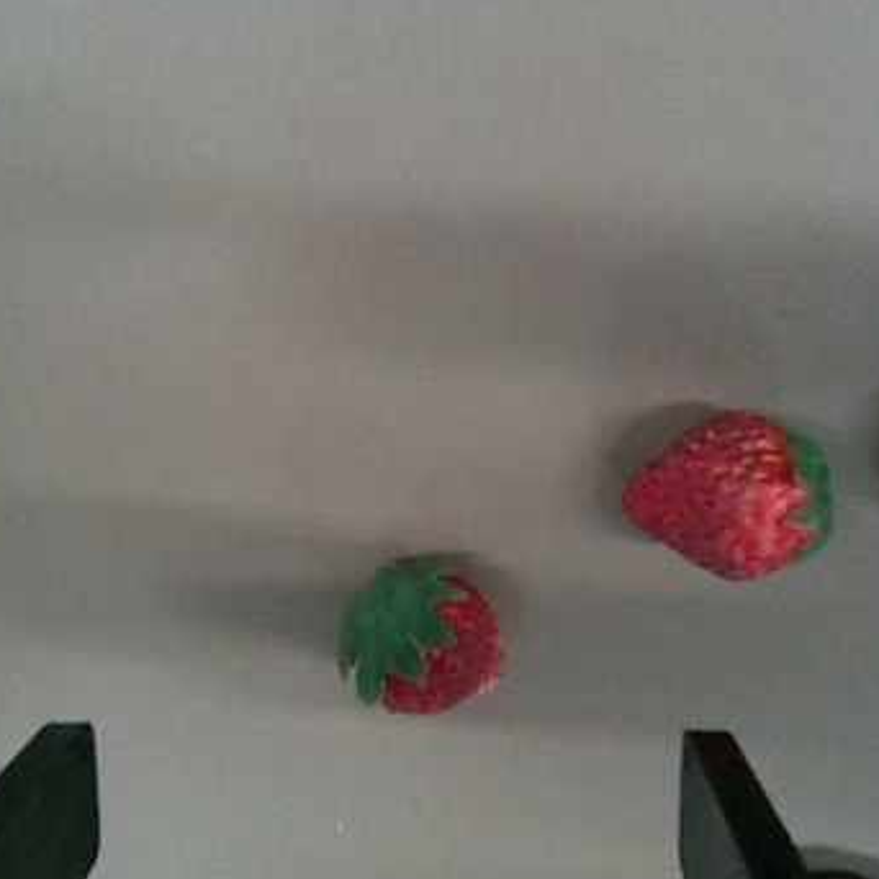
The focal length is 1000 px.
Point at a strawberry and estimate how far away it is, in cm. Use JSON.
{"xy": [733, 499], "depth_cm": 18.4}
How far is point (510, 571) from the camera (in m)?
0.217
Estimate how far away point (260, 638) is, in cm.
22.2
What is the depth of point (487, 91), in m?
0.184
